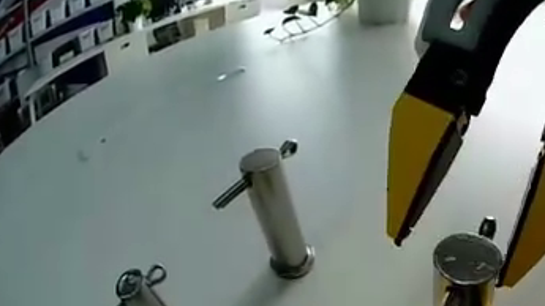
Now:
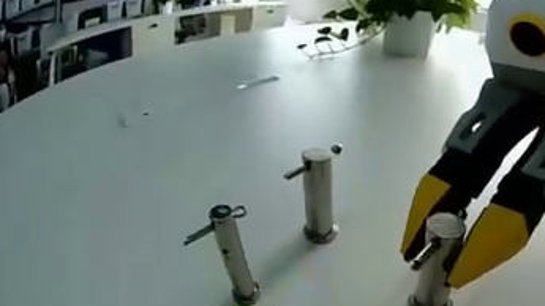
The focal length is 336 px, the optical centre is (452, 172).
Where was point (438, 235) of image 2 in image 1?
[456, 283]
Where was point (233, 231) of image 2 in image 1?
[155, 302]
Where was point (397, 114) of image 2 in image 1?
[380, 85]
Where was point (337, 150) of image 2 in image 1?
[291, 148]
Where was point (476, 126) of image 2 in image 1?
moved
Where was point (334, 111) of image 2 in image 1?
[306, 94]
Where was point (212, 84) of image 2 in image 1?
[173, 90]
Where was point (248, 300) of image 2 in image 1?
out of view
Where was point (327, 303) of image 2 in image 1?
out of view
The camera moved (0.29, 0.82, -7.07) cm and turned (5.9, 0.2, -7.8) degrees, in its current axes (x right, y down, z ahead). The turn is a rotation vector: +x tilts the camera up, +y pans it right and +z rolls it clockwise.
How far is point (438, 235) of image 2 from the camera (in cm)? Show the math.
In image 1: (456, 283)
Lens distortion: small
Corrected for the turn = (456, 283) rotated by (-5.9, -0.2, 7.8) degrees = (437, 322)
Disparity in y = 322 − 235 = 87 px
Pixels from centre = 322 − 172 = 150 px
Depth = (focal length × move down − pixels from centre × move ahead) / disparity = (336 × 0.82 − 150 × (-7.07)) / 87 = (275.52 − (-1060.5)) / 87 = 1336.02 / 87 = 15.4 cm
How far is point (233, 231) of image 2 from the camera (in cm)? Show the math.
In image 1: (155, 302)
Lens distortion: too large to triangulate
Estimated depth ≈ 13.7 cm
